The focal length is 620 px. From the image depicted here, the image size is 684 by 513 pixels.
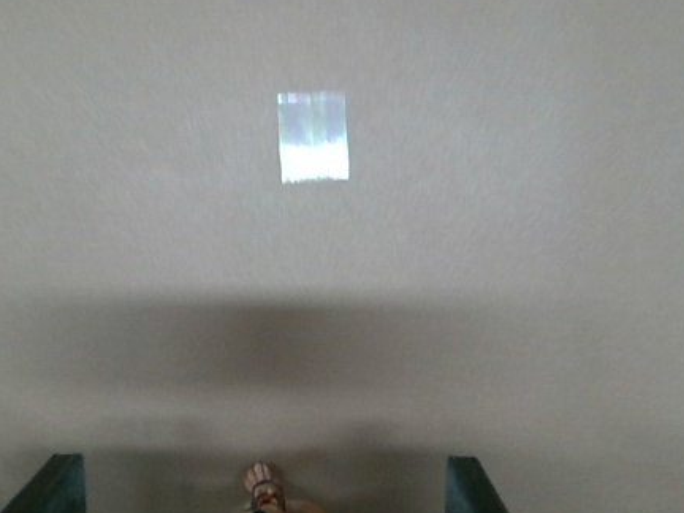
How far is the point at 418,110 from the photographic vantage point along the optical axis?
21.4cm

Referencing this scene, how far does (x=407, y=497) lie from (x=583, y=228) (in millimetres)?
113

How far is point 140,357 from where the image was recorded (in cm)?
21.1

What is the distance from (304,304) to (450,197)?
63 mm

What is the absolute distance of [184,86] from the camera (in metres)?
0.208

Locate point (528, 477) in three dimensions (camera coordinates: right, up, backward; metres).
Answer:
(0.066, -0.078, -0.223)

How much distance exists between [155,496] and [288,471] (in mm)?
48

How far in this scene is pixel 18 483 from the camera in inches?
8.29

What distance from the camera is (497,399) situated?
0.220 m

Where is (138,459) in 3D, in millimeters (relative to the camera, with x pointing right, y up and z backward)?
(-71, -71, -213)

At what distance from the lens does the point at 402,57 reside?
212mm

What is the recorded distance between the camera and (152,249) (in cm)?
21.0

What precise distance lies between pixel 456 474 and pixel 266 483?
8.3cm

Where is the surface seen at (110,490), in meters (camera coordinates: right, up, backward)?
(-0.082, -0.082, -0.213)

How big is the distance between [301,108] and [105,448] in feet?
0.451

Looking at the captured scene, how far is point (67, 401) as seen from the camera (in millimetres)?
210

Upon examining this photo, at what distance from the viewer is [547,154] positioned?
0.714ft

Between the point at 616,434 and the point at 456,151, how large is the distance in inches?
4.54
